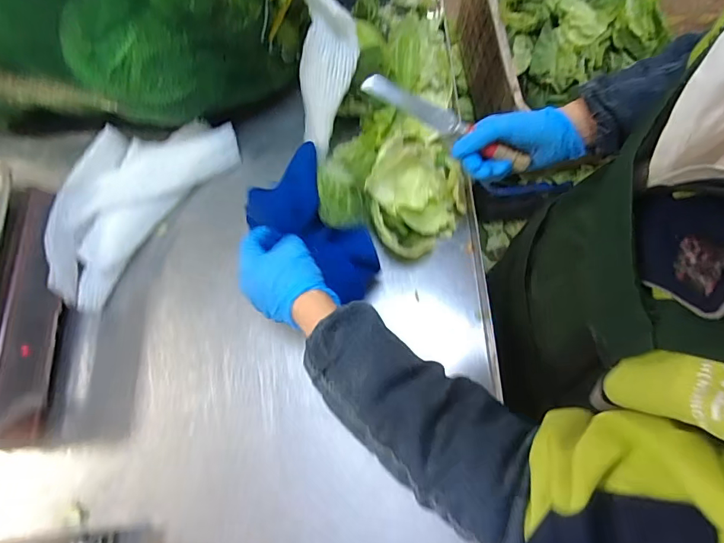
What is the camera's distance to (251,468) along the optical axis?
586mm

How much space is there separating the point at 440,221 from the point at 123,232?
0.422m

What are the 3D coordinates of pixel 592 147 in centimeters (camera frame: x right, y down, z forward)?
(26.2, -14.0, 48.8)

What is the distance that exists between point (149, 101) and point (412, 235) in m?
0.357

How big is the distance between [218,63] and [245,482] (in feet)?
1.715

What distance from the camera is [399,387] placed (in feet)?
1.195

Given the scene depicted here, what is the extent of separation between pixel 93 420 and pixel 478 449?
1.684ft

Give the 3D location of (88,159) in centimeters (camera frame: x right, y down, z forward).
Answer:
(-36.6, -15.1, 65.4)

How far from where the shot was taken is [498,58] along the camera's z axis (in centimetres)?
111.2

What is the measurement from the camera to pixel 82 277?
63.9 centimetres

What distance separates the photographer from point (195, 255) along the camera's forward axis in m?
0.655

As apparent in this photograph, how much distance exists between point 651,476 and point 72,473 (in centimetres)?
64.9

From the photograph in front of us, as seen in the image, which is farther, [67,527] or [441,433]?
[67,527]

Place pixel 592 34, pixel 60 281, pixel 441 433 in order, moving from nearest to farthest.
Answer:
pixel 441 433
pixel 60 281
pixel 592 34

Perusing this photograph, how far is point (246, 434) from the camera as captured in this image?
0.596 m

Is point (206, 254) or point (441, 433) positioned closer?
point (441, 433)

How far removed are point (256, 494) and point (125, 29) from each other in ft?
1.827

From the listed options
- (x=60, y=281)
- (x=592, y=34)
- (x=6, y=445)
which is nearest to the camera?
(x=6, y=445)

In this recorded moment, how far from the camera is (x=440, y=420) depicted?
33.2 centimetres

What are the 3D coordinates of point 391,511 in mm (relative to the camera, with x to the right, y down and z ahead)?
(38, 295, 553)

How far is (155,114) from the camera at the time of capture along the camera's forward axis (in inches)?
23.49

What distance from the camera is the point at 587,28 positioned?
3.373 feet

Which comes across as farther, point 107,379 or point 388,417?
point 107,379
